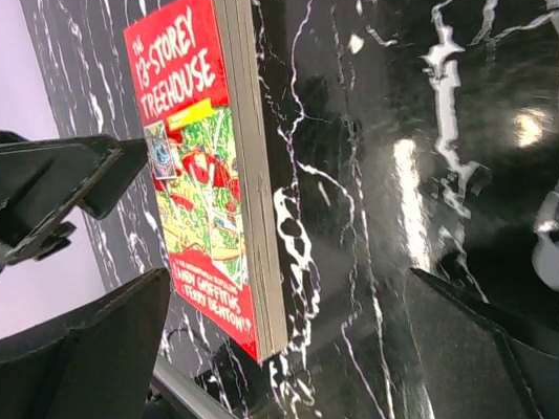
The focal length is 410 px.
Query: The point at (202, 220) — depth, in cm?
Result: 25.6 cm
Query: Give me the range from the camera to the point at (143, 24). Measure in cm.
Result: 24.8 cm
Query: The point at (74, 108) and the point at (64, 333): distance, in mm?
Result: 492 mm
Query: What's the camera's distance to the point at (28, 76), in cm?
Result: 67.2 cm
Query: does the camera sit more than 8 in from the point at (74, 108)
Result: yes
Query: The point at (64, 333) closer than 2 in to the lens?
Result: no
